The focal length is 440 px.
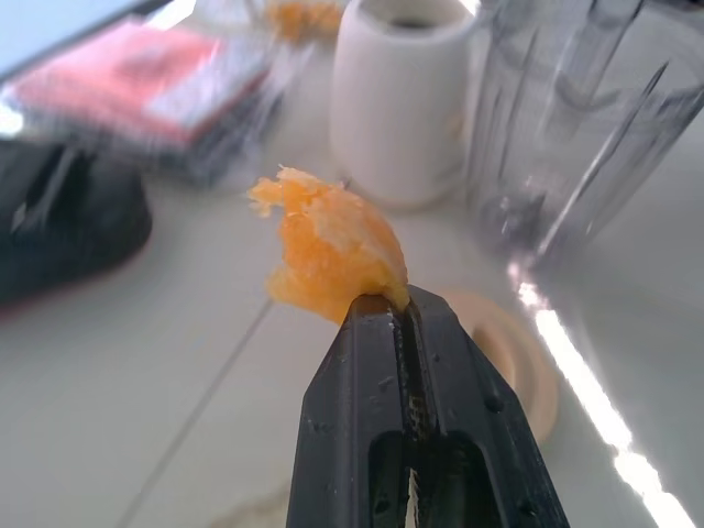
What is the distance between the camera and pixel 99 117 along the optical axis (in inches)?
16.26

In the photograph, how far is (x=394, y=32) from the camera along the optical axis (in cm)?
30.5

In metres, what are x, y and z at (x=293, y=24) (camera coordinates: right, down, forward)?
(-0.066, -0.296, 0.529)

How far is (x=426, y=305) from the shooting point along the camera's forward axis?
0.084m

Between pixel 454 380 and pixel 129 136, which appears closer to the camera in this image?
pixel 454 380

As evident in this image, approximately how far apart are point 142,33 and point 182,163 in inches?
5.57

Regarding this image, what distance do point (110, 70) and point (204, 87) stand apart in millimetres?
91

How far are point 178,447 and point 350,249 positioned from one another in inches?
9.97

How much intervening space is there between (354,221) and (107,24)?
1.671ft

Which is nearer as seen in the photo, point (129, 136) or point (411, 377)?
point (411, 377)

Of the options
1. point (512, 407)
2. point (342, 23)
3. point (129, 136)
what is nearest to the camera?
point (512, 407)

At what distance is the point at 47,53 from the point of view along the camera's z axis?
0.419m

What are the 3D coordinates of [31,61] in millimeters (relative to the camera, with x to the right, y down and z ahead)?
(-304, -198, 416)

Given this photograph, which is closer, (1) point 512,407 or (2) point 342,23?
(1) point 512,407

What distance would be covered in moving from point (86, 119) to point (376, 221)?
0.440 m

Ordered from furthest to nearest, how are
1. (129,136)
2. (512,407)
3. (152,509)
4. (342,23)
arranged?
(129,136)
(342,23)
(152,509)
(512,407)

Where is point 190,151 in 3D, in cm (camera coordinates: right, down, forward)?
(-14.3, -10.5, 39.6)

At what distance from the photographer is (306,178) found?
0.084 metres

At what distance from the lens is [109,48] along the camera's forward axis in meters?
0.416

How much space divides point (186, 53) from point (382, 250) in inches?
16.41

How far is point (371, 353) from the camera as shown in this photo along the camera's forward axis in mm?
67

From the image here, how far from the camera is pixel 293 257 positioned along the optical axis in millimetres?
91

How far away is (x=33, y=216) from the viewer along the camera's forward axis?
32.7 cm
